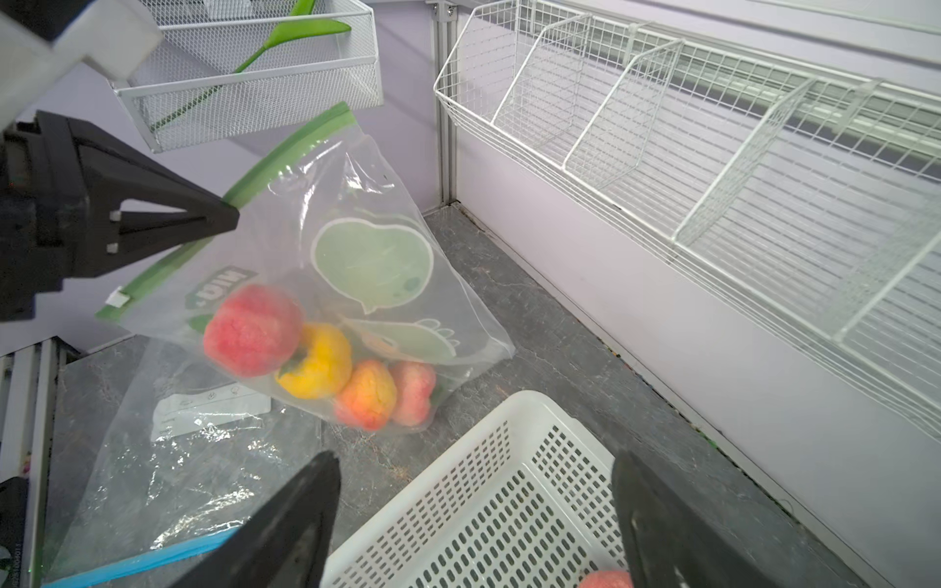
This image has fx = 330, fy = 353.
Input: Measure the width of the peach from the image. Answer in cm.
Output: 6.4
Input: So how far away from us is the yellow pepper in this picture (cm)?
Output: 29.8
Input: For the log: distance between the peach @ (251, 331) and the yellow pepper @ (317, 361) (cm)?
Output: 6.2
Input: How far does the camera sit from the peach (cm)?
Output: 25.4
